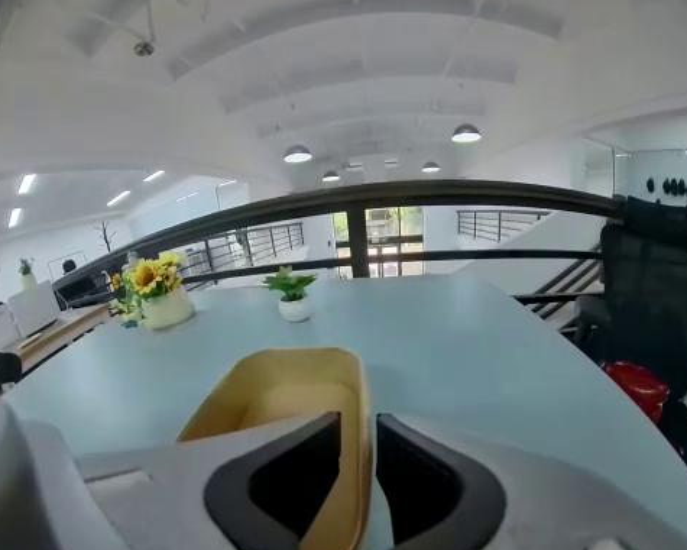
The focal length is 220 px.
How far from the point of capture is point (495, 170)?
4.208m

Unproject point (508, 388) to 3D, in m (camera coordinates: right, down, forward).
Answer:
(0.171, 0.113, 0.173)

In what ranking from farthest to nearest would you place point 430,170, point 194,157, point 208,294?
point 430,170, point 194,157, point 208,294

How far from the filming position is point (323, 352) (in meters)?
0.163

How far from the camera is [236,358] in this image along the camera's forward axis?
29.5cm

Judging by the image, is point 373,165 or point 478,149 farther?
point 373,165

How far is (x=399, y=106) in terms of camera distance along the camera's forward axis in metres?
3.994

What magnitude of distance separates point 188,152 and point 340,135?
3295mm

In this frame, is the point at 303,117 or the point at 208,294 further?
the point at 303,117

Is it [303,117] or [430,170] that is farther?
[430,170]

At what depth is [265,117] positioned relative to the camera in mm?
4067

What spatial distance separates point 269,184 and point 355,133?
8.473 ft

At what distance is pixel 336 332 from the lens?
1.117 feet

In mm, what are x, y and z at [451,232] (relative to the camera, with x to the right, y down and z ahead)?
(3111, -1302, 5982)

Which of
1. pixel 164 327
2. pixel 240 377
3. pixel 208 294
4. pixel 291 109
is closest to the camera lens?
pixel 240 377

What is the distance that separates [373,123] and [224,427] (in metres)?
5.725

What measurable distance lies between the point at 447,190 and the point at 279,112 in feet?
15.780

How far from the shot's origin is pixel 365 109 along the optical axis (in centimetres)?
410.2

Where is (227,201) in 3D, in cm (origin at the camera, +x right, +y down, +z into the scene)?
(-296.5, -193.8, 533.1)

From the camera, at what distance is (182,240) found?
0.811 meters

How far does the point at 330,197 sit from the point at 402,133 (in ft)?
17.855

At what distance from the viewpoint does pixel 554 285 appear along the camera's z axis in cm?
193.0

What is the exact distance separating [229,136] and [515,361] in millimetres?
5465
